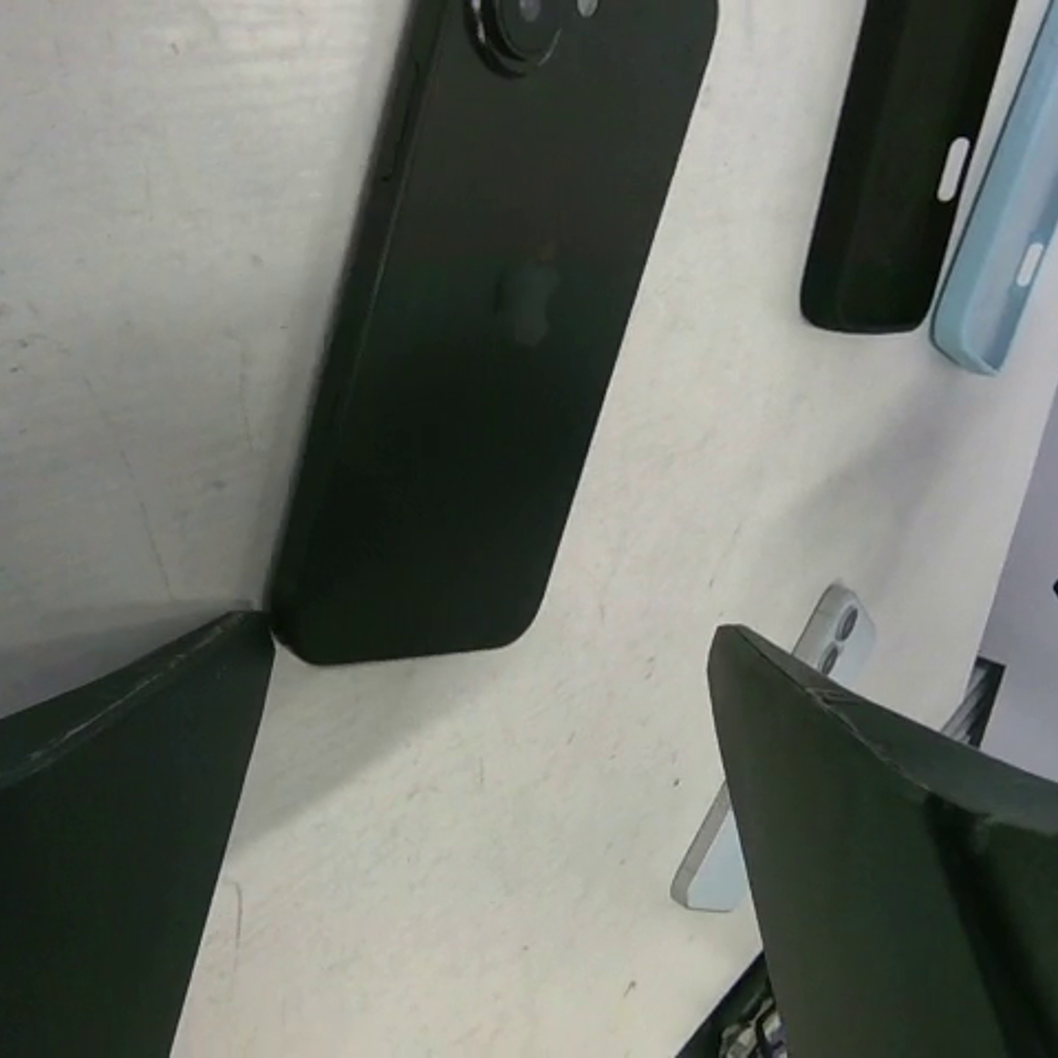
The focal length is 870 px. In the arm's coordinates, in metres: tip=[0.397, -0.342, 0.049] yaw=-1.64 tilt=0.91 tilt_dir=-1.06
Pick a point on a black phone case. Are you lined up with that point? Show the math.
Black phone case: at (926, 54)
Going straight down, the gripper lands at: (387, 587)
Offset right in the picture ~ 0.198 m
Offset up in the picture ~ 0.101 m
Picture right, in the arm's axes = (cos(yaw), sin(yaw)) = (cos(-1.64), sin(-1.64)) = (-0.069, -0.998)
Picture up, in the arm's axes = (-sin(yaw), cos(yaw)) = (0.998, -0.069)
Move = offset right * picture right + offset up * picture up = 0.198 * (-0.069, -0.998) + 0.101 * (0.998, -0.069) = (0.087, -0.205) m
New position = tip + move = (0.397, -0.342) + (0.087, -0.205) = (0.484, -0.547) m
Length of the move = sqrt(0.087**2 + (-0.205)**2) = 0.223 m
Lined up (within 0.02 m)? 0.223 >= 0.02, so no
